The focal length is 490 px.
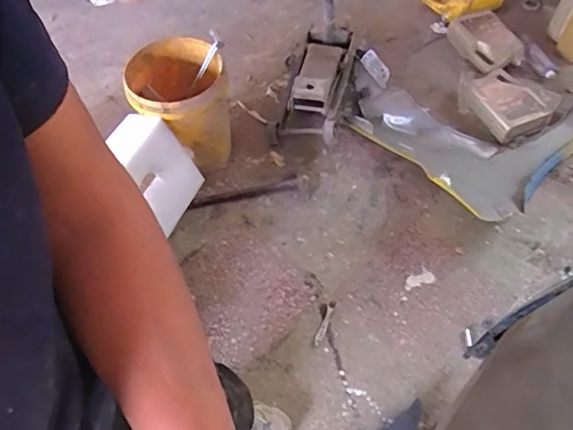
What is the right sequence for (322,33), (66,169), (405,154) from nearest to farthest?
(66,169)
(405,154)
(322,33)

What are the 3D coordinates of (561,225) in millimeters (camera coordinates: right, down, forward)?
(902, 33, 1622)

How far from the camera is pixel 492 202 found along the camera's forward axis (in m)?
1.556

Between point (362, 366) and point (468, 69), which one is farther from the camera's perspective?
point (468, 69)

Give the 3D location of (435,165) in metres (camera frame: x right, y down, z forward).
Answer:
(0.503, -0.167, 1.670)

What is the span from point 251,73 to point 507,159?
1057 mm

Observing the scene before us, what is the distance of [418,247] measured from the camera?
5.260 ft

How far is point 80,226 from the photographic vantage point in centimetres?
34.4

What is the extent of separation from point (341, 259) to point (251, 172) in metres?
0.463

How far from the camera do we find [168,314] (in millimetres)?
355

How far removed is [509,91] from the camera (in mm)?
1865

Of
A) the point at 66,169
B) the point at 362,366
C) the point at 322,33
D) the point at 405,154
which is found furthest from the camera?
the point at 322,33

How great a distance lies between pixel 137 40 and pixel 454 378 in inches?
80.48

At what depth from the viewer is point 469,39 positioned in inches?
83.29

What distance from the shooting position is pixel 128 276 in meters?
0.350

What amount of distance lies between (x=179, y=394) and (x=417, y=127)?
63.87 inches

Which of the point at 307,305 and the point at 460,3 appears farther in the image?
the point at 460,3

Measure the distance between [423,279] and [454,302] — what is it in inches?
4.42

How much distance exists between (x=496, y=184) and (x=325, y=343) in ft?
2.565

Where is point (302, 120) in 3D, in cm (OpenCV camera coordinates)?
(5.8, -34.5, 180.6)

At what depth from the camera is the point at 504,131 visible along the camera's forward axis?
1839 mm

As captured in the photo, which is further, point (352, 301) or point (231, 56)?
point (231, 56)

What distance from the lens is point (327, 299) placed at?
1477mm
